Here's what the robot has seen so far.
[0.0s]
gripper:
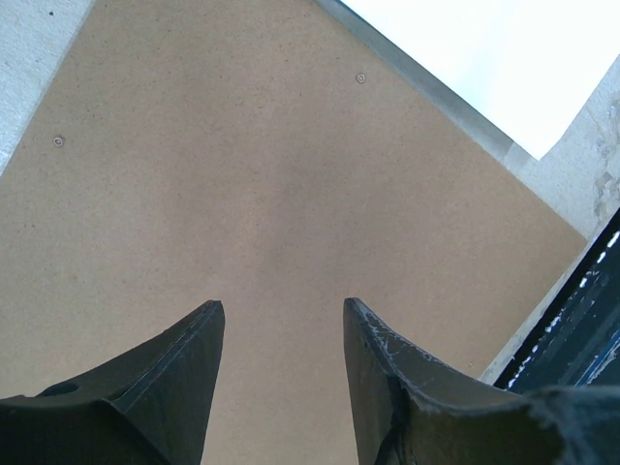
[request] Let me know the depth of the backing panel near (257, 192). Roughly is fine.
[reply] The camera depth at the backing panel near (257, 192) is 210 mm.
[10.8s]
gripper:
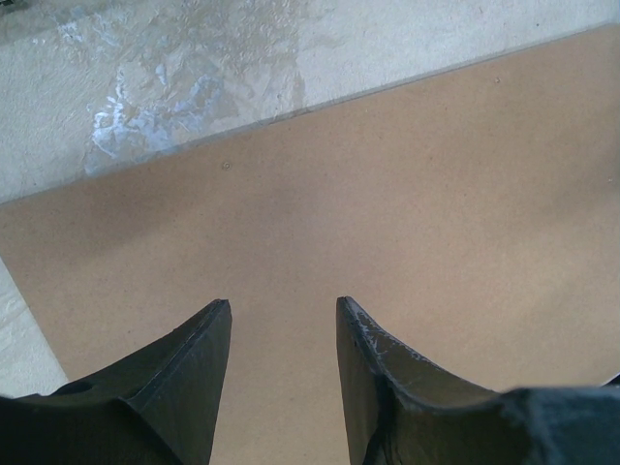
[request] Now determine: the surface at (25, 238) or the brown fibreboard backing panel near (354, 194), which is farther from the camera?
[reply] Seen from the camera, of the surface at (25, 238) and the brown fibreboard backing panel near (354, 194) the further one is the brown fibreboard backing panel near (354, 194).
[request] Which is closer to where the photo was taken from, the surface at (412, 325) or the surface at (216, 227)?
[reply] Between the surface at (412, 325) and the surface at (216, 227), the one closer to the camera is the surface at (216, 227).
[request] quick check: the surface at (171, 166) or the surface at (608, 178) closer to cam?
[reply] For the surface at (171, 166) versus the surface at (608, 178), closer to the camera is the surface at (171, 166).
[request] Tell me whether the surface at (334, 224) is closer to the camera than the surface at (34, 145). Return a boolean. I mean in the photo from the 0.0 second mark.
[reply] False
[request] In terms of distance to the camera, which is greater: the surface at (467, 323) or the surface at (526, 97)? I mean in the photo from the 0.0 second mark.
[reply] Of the surface at (467, 323) and the surface at (526, 97), the one sitting further away is the surface at (467, 323).
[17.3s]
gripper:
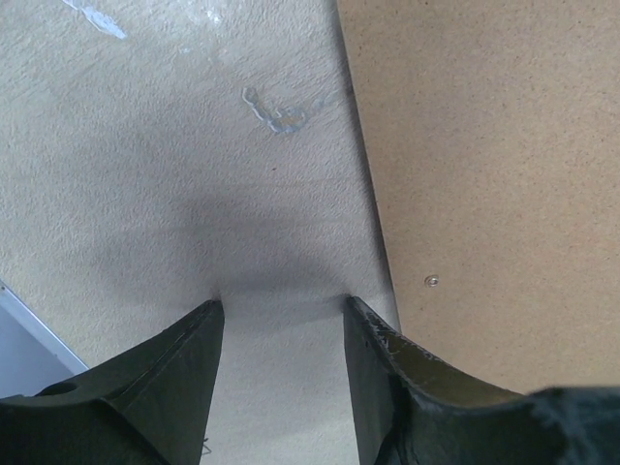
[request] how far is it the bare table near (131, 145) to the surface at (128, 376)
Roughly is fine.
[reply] From the bare table near (131, 145) to the surface at (128, 376) it is 65 mm.
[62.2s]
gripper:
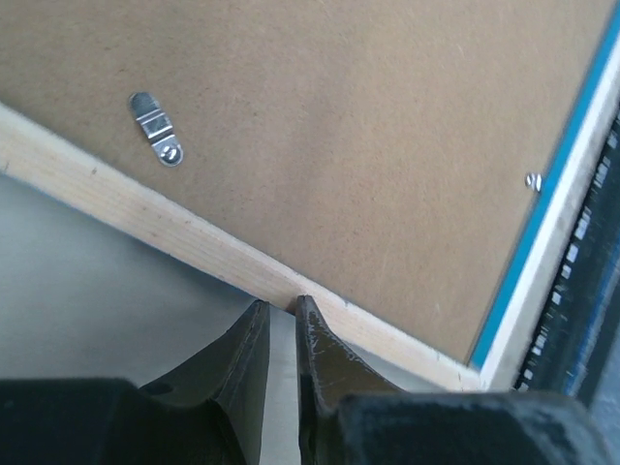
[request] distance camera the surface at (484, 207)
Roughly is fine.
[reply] In this image, the depth of the surface at (484, 207) is roughly 227 mm.
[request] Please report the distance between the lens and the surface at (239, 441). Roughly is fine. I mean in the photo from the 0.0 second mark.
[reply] The camera is separated from the surface at (239, 441) by 261 mm.
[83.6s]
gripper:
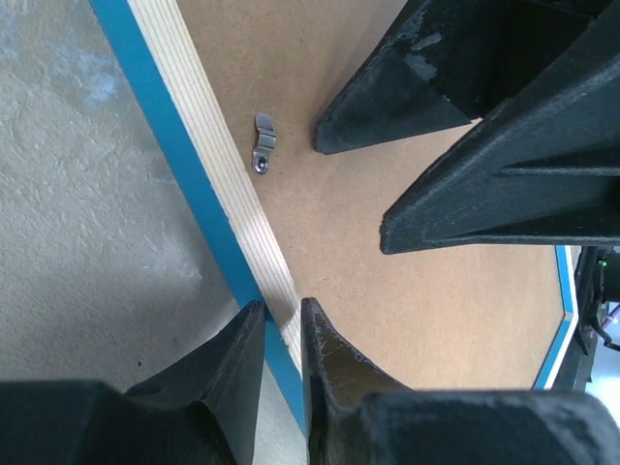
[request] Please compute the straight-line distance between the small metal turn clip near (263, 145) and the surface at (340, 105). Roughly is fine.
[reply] The distance of the small metal turn clip near (263, 145) from the surface at (340, 105) is about 33 mm.
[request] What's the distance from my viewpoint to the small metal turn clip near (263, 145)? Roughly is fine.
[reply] Looking through the camera, the small metal turn clip near (263, 145) is about 160 mm away.
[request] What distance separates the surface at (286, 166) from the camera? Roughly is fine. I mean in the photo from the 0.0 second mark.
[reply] The depth of the surface at (286, 166) is 210 mm.
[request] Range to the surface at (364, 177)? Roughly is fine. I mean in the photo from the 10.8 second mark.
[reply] From where the picture was taken, the surface at (364, 177) is about 246 mm away.
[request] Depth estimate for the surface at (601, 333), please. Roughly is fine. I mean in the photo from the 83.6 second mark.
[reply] The z-distance from the camera to the surface at (601, 333) is 491 mm.
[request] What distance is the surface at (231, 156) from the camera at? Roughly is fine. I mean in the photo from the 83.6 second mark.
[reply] From where the picture was taken, the surface at (231, 156) is about 135 mm away.
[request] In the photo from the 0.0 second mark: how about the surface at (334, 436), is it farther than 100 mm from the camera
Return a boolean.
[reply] True
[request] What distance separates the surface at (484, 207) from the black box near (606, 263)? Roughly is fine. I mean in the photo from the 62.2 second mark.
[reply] The black box near (606, 263) lies at a distance from the surface at (484, 207) of about 174 mm.
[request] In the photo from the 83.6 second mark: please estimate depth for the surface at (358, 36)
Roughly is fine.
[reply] Along the camera's viewing axis, the surface at (358, 36) is 202 mm out.
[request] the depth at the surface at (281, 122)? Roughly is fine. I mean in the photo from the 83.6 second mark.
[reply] The z-distance from the camera to the surface at (281, 122) is 169 mm.
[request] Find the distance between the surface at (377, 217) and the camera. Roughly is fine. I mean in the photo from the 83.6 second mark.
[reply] The estimated depth of the surface at (377, 217) from the camera is 216 mm.
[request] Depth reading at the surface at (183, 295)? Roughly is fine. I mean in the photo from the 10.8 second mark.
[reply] The surface at (183, 295) is at a depth of 224 mm.
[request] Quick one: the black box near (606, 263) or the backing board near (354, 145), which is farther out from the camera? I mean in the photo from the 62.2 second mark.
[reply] Of the backing board near (354, 145) and the black box near (606, 263), the camera is farther from the black box.
